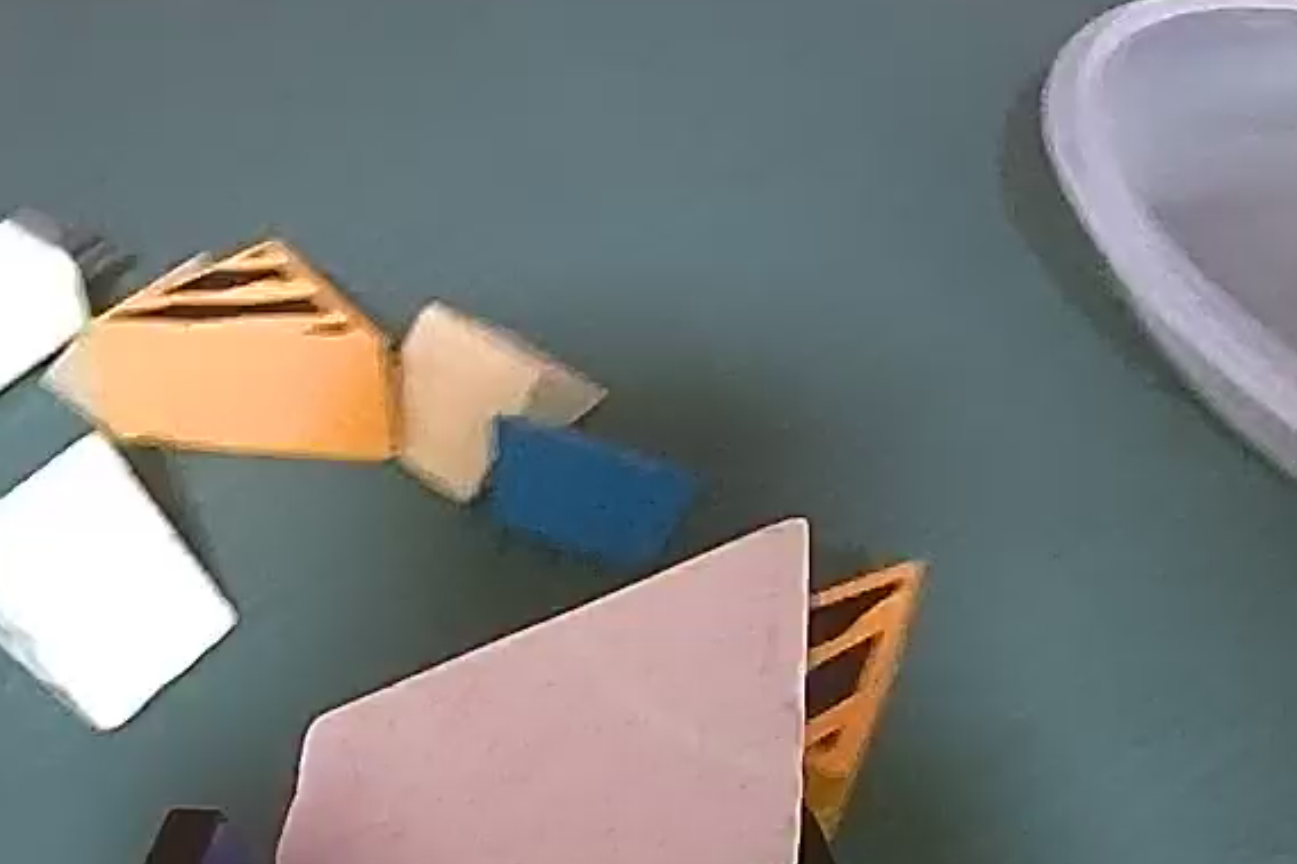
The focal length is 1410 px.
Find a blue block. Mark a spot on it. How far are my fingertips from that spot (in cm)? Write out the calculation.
Where the fingertips would meet: pixel (502, 843), depth ≈ 13.1 cm
Blue block: pixel (612, 504), depth ≈ 23.5 cm
Ahead = object depth − fingertip depth = 23.5 − 13.1 = 10.4 cm
Right of the fingertips ≈ 1.8 cm
Down from the fingertips ≈ -3.0 cm
Distance = √(ahead² + right² + down²) = √(10.4² + 1.8² + (-3.0)²) = 11.0 cm
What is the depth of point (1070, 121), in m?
0.285
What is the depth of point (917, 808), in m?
0.207
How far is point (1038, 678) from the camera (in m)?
0.223
